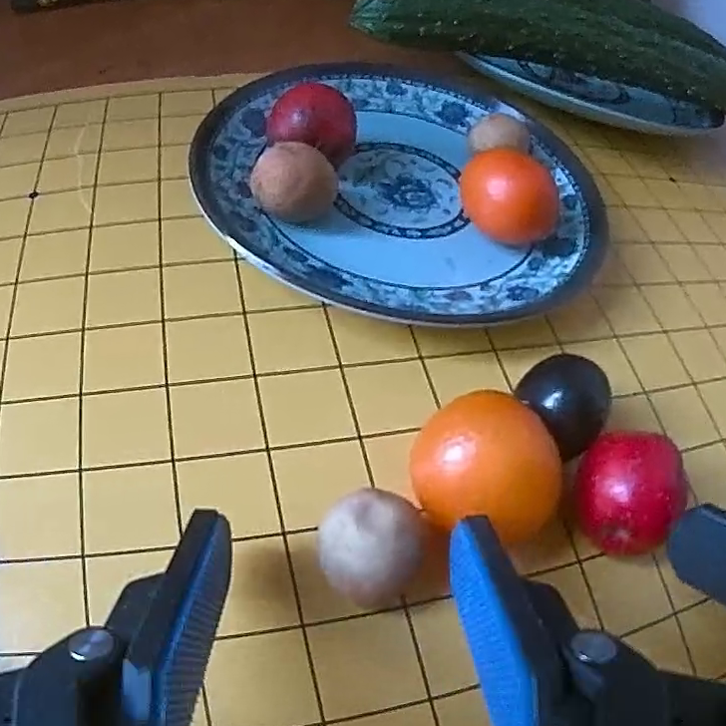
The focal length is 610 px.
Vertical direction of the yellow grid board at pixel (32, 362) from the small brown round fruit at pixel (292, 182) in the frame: down
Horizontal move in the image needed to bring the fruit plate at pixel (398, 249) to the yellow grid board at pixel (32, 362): left.
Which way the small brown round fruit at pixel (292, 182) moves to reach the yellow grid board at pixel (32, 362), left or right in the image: left.
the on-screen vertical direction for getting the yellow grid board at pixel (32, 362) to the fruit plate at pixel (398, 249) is up
